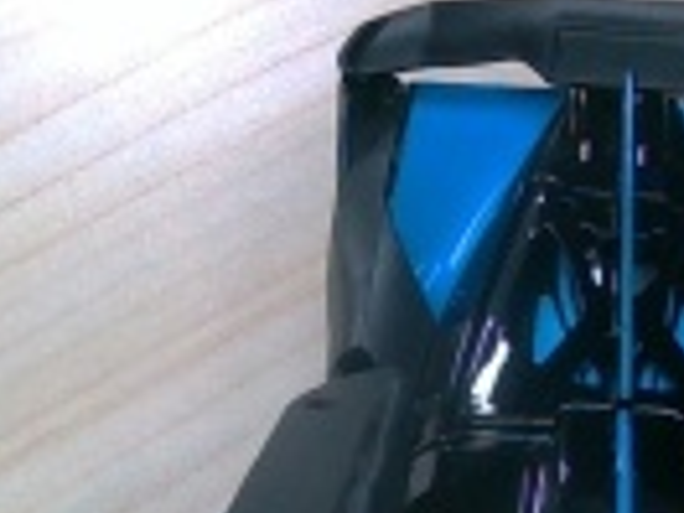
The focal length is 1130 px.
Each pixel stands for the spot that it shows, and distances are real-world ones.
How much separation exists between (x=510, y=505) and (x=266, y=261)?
0.081 meters

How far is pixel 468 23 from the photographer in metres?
0.125

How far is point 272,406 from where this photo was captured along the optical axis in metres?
0.148

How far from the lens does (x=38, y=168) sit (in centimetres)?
17.5

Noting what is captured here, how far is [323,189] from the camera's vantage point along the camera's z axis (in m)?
0.169

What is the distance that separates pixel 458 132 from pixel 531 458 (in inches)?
1.78

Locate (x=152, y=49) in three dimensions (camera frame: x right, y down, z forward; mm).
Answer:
(-29, -32, 189)

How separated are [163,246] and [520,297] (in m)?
0.075

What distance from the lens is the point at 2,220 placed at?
169mm

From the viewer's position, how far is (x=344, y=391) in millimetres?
93

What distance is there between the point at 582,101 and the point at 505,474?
0.050 m

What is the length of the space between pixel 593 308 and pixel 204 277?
7.4 cm

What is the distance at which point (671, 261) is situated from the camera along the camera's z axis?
0.102 metres

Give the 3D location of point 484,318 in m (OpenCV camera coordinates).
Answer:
(0.013, 0.006, 0.101)

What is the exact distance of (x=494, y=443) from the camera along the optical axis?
9.0 centimetres

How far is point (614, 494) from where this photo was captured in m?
0.084

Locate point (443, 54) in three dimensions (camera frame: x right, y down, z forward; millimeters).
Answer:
(11, -21, 124)
